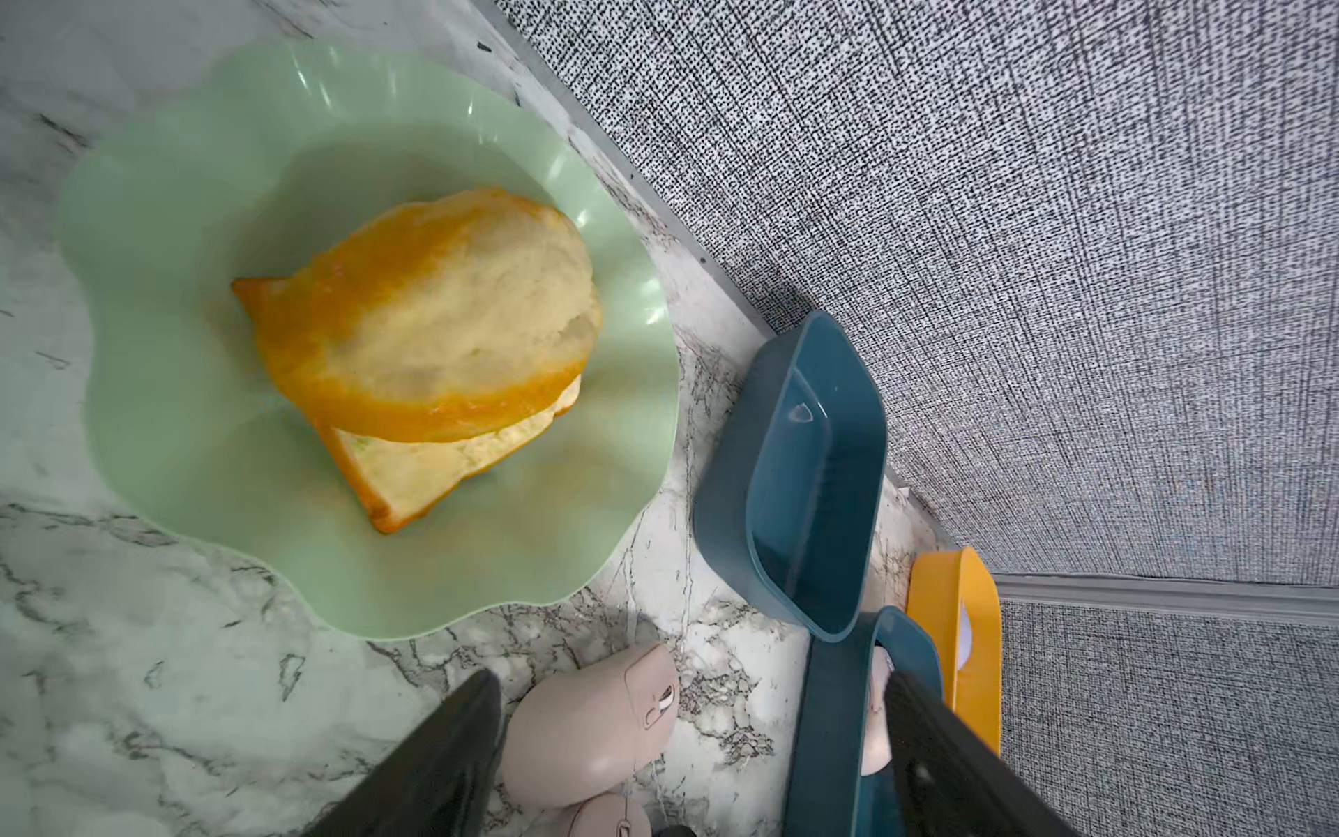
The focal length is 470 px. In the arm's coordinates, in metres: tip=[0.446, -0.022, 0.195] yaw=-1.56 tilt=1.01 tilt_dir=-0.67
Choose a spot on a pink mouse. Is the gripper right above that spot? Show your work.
Pink mouse: at (593, 722)
Spot straight below the gripper: (465, 629)
Error right in the image ≈ 0.085 m
Error up in the image ≈ -0.054 m
Image right, in the arm's axes = (cos(yaw), sin(yaw)) = (cos(-1.56), sin(-1.56)) = (0.011, -1.000)
Image up, in the arm's axes = (-sin(yaw), cos(yaw)) = (1.000, 0.011)
Move = error right × image right + error up × image up = 0.085 × (0.011, -1.000) + (-0.054) × (1.000, 0.011) = (-0.053, -0.086) m
Target = tip + move = (0.446, -0.022) + (-0.053, -0.086) = (0.393, -0.108) m
Length of the move = √((-0.053)² + (-0.086)²) = 0.101 m
Lined up (within 0.02 m)? 0.101 ≥ 0.02, so no
